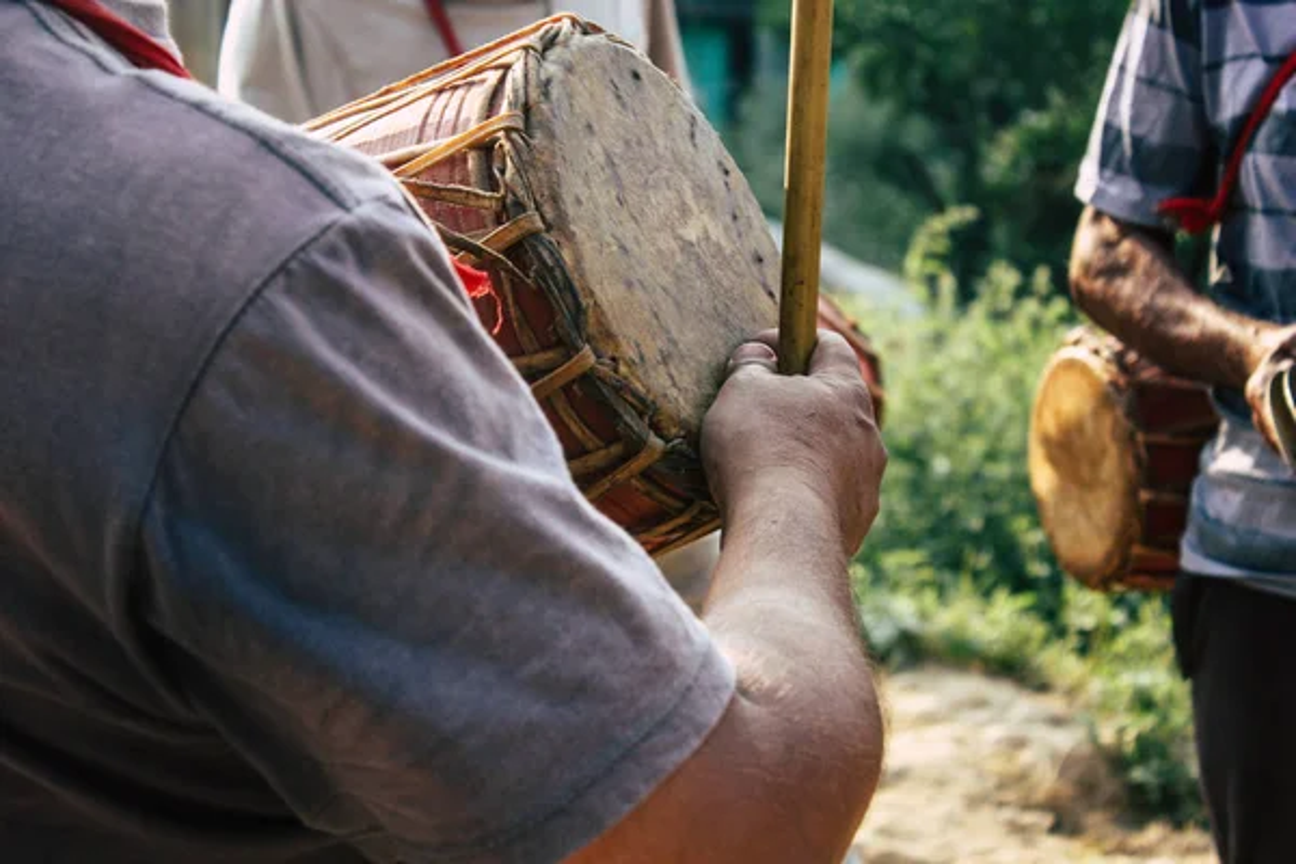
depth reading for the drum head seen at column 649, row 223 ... 1.404 m
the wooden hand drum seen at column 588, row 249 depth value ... 1.333 m
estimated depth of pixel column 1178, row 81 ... 1.901 m
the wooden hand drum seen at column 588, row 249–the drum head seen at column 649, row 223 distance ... 0.080 m
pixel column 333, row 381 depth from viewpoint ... 1.014 m
